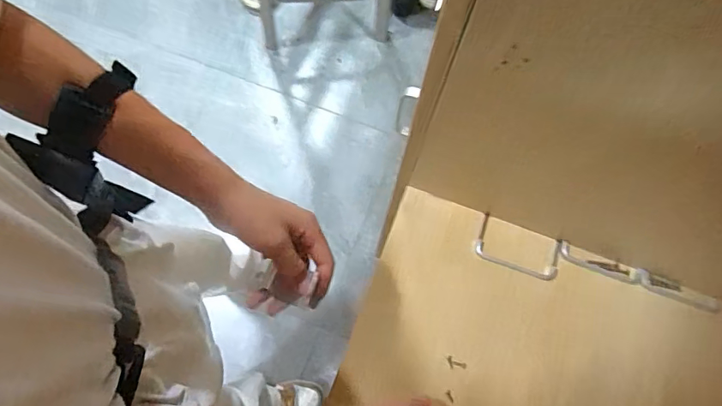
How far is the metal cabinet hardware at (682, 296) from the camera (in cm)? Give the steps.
Edge pixels: (639, 277), (720, 310)
Actual size ≈ 10.7 cm
Size in the image = √((720 - 639)² + (310 - 277)²) = 87 px
Focal length ≈ 480 px
Depth = focal length · actual size / size in the image = 480 · 10.7 / 87 = 59.0 cm
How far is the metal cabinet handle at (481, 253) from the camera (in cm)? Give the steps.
Edge pixels: (474, 240), (558, 272)
Actual size ≈ 11.2 cm
Size in the image = √((558 - 474)² + (272 - 240)²) = 90 px
Depth = focal length · actual size / size in the image = 480 · 11.2 / 90 = 59.7 cm
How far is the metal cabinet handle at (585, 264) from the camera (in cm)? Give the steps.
Edge pixels: (559, 249), (640, 281)
Actual size ≈ 10.8 cm
Size in the image = √((640 - 559)² + (281 - 249)²) = 87 px
Depth = focal length · actual size / size in the image = 480 · 10.8 / 87 = 59.6 cm
